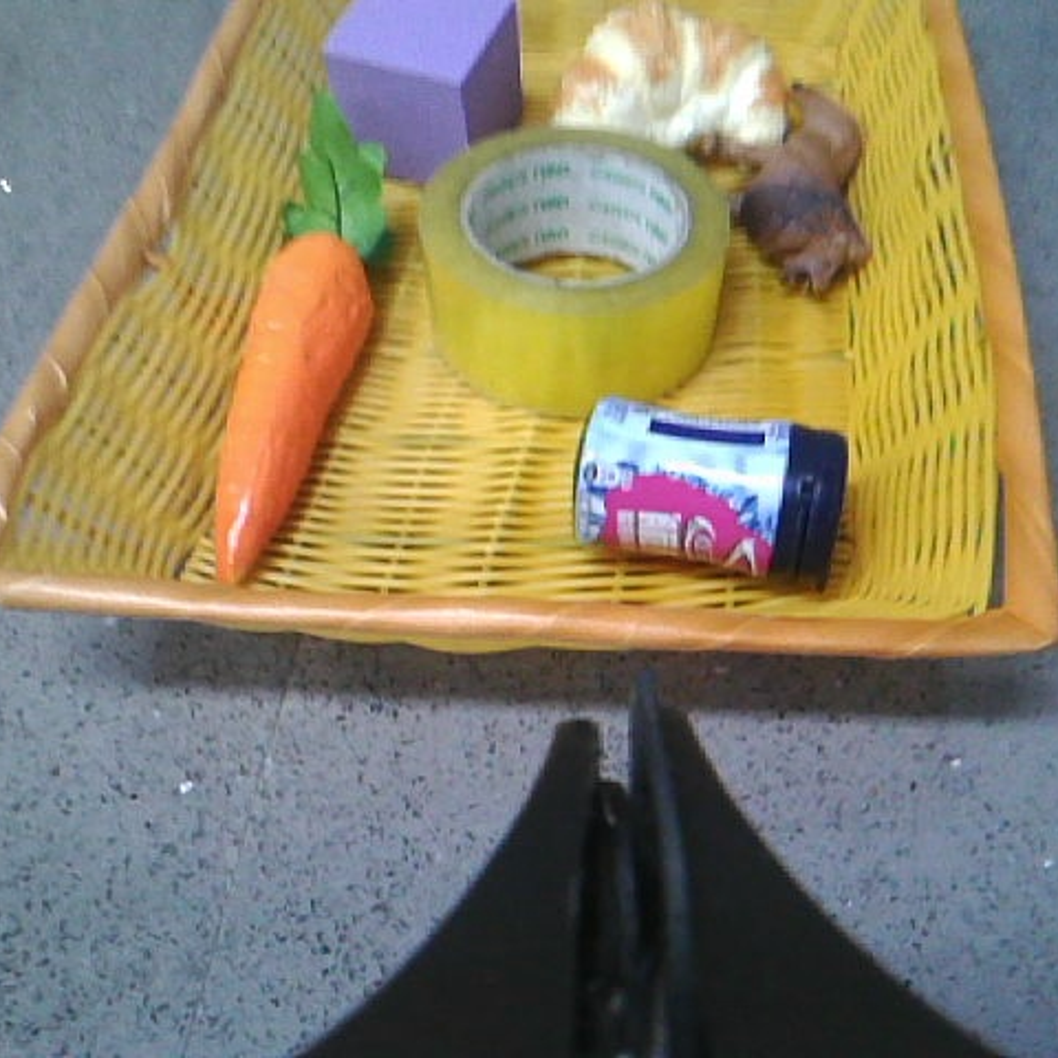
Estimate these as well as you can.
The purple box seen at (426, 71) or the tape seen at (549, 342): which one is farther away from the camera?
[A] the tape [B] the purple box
[B] the purple box
